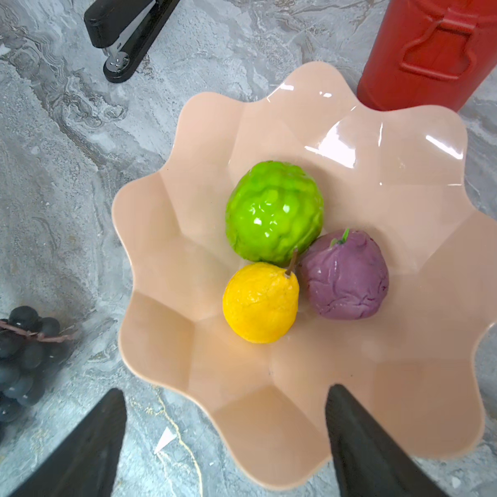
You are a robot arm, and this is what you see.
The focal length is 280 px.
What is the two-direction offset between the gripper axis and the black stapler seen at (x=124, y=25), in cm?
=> left by 10.2 cm, up by 15.1 cm
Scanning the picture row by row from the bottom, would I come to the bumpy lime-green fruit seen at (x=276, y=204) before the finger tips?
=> no
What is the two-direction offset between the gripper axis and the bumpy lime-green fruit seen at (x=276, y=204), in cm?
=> right by 3.5 cm, up by 3.1 cm
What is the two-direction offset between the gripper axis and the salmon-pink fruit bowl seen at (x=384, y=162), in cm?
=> right by 12.6 cm, up by 4.4 cm
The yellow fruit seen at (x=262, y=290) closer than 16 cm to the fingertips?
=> yes
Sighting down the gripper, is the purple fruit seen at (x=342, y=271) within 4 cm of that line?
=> no
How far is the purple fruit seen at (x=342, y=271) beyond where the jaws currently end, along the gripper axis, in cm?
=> 8.2 cm
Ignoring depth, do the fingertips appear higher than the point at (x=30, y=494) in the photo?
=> yes
